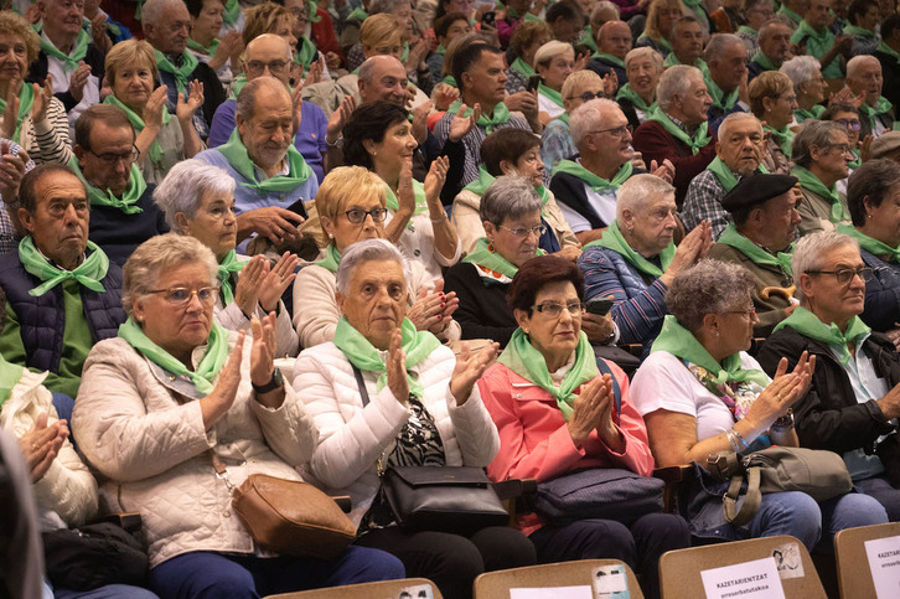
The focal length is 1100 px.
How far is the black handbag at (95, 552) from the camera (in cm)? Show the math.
Opposite edges: (45, 561), (147, 553)
Physical size ≈ 22.1 cm
Apparent size = sqrt((147 - 45)^2 + (561 - 553)^2) = 102 px
Depth = focal length * physical size / apparent size = 1100 * 22.1 / 102 = 238.3 cm
